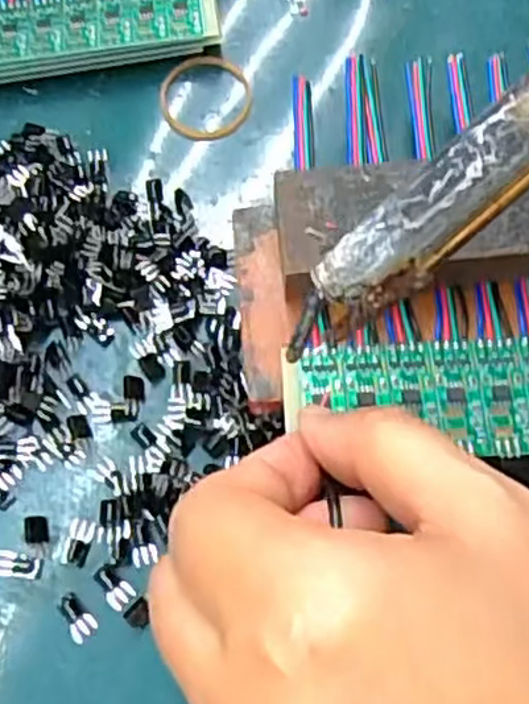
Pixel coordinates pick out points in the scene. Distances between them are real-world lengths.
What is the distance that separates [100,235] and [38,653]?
0.389 feet

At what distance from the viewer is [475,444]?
0.222 m

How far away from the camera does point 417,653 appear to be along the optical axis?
0.449ft

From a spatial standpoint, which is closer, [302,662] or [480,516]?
[302,662]

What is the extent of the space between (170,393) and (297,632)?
0.378ft

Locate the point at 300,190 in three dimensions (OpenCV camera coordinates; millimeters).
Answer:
(10, -45, 225)

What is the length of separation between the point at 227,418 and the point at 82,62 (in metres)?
0.135

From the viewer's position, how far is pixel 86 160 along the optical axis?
270mm

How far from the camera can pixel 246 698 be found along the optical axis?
0.473ft

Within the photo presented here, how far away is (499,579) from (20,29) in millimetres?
235

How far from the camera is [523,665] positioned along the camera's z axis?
0.457 ft

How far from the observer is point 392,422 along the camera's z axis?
0.187 meters

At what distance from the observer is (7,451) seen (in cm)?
23.8

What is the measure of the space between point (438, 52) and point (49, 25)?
0.450ft

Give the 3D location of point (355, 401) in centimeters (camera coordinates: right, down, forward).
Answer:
(2.4, 1.3, 22.6)

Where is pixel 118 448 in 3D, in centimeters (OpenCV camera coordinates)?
(-4.2, 2.7, 23.9)

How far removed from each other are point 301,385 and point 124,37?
0.137 metres

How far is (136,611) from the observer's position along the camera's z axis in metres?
0.225

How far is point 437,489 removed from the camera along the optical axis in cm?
17.2
